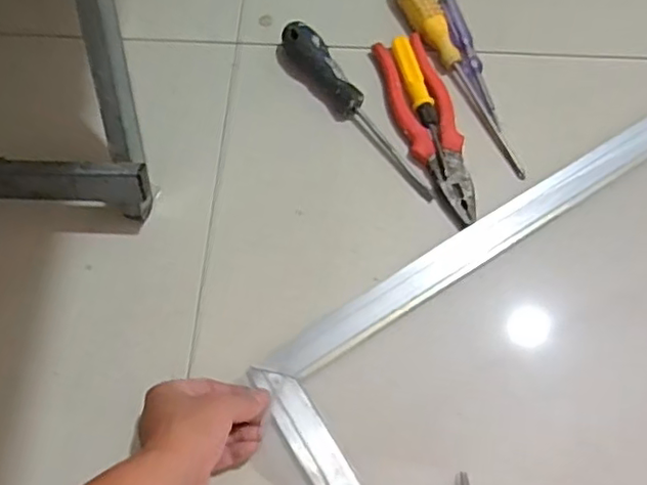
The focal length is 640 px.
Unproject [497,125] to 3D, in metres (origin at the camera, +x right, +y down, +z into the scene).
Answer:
(0.158, -0.106, 0.582)

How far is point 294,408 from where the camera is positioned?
0.483 m

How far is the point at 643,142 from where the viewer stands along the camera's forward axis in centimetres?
56.0

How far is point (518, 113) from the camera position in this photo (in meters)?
0.579

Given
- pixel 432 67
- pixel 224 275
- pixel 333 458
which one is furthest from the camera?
pixel 432 67

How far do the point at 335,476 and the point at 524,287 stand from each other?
0.685 ft

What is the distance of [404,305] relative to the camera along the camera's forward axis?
52.3 centimetres

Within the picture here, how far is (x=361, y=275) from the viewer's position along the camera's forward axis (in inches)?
21.19

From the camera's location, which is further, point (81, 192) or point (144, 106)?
point (144, 106)

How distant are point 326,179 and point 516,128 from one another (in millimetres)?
178

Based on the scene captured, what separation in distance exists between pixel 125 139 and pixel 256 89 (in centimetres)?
15.2

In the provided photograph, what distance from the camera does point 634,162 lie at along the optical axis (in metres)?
0.558

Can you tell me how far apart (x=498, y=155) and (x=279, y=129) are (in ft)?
0.654

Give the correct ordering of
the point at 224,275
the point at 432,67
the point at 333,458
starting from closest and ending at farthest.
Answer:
the point at 333,458, the point at 224,275, the point at 432,67

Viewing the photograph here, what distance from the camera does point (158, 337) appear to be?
521 millimetres

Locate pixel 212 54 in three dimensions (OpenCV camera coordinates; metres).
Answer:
(-0.108, -0.183, 0.622)

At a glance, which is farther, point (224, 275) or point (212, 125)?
point (212, 125)

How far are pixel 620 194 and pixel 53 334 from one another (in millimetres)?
488

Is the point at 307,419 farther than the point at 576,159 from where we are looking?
No

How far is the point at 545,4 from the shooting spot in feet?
2.138

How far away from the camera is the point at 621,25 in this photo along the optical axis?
631mm

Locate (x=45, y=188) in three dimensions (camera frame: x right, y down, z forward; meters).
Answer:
(-0.223, -0.043, 0.512)

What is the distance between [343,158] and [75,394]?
300mm
